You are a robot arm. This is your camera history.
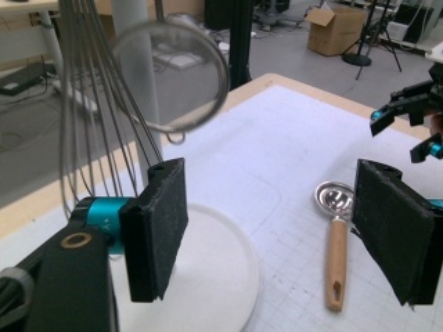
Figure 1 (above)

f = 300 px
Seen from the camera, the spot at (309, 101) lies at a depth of 27.7 inches.
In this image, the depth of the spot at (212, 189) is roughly 18.2 inches.
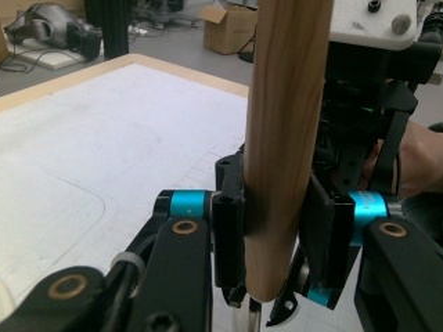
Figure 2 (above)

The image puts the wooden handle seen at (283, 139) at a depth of 3.1 inches.
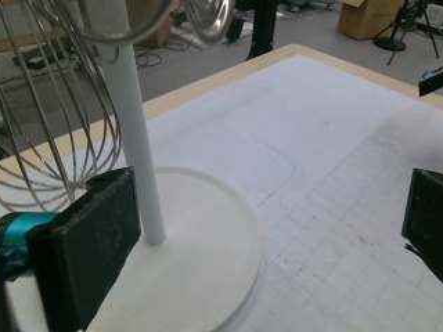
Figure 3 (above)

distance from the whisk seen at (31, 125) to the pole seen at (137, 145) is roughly 61.3 inches
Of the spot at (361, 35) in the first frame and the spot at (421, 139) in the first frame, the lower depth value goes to the spot at (421, 139) in the first frame.
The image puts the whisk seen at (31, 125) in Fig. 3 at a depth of 58.9 inches.
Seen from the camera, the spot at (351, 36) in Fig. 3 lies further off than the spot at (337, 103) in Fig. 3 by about 84.8 inches.
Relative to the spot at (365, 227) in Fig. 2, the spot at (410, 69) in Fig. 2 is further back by 2.1 inches.
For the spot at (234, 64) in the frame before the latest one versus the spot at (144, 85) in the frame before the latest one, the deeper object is the spot at (234, 64) in the frame before the latest one.
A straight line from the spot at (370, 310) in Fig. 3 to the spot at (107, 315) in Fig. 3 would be 8.8 inches long.
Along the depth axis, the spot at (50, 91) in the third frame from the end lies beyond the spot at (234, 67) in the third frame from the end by 16.5 inches.
